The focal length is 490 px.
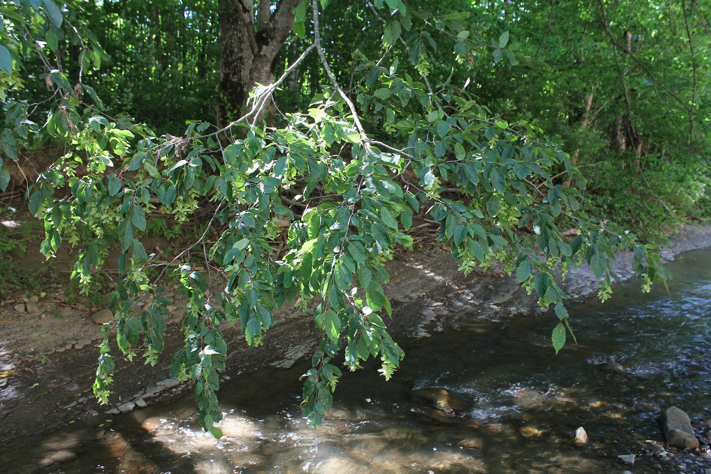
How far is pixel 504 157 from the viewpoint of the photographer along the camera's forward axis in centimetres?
245

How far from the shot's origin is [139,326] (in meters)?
2.17

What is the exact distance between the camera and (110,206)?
2223mm

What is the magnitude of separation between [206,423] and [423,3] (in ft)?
18.9

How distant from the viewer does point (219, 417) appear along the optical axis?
2068 mm

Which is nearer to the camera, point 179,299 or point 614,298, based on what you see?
point 179,299

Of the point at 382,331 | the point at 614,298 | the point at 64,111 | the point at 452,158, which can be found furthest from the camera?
the point at 614,298

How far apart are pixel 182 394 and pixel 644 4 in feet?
24.6

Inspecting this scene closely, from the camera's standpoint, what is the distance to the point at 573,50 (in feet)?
23.2

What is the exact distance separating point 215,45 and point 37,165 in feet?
11.7

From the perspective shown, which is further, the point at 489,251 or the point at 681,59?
the point at 681,59

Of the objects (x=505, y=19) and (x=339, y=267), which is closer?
(x=339, y=267)

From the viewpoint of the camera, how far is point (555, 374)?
4535mm

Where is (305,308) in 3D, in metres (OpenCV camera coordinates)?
(-0.22, 0.31, 2.16)

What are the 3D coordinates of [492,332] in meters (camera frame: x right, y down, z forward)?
(1.53, 1.06, 5.48)

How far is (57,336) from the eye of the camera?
14.5 feet

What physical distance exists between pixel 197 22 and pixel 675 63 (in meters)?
7.18

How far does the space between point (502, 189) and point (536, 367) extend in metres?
3.15

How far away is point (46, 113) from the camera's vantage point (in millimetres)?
5652

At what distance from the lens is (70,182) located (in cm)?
221

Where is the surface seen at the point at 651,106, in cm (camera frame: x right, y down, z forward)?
(458, -201, 757)

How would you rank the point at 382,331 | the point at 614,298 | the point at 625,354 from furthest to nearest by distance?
1. the point at 614,298
2. the point at 625,354
3. the point at 382,331

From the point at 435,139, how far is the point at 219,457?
8.13ft
